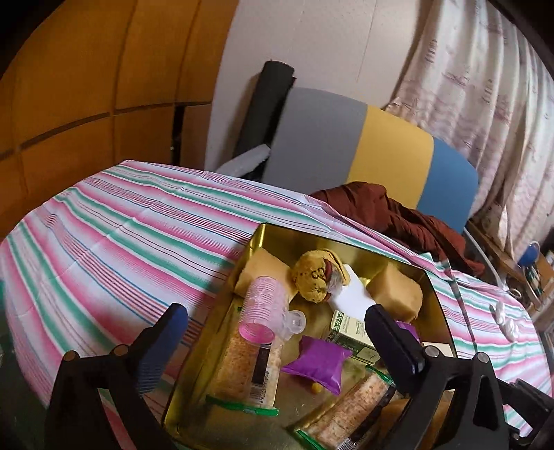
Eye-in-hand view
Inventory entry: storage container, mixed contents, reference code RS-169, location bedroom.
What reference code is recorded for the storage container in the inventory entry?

Reference code RS-169

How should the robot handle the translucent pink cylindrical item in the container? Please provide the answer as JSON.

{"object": "translucent pink cylindrical item", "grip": "gentle, around its sides", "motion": "lift slowly straight up", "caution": "avoid squeezing hard or catching neighbouring items"}

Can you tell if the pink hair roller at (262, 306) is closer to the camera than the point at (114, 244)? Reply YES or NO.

YES

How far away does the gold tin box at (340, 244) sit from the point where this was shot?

29.4cm

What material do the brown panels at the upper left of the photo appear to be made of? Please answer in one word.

Wood

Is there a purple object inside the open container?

Yes, there is a purple object inside the open container.

